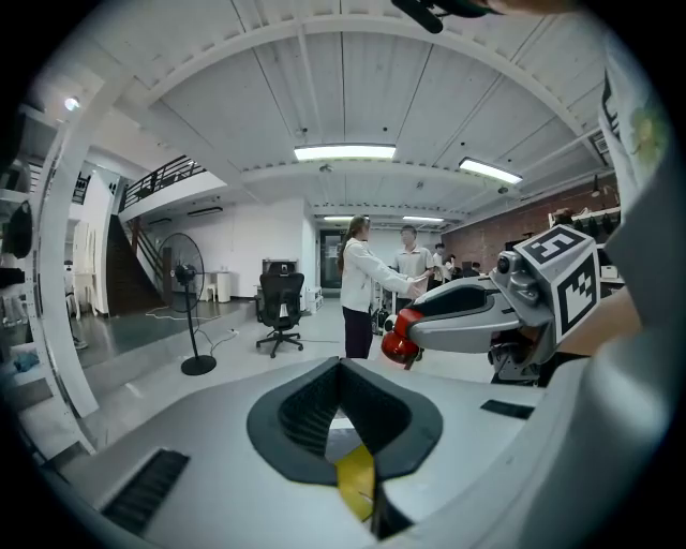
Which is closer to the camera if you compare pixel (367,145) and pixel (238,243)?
Pixel (367,145)
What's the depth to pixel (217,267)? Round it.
Approx. 3.7 metres
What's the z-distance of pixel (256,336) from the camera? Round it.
Approx. 2.3 metres
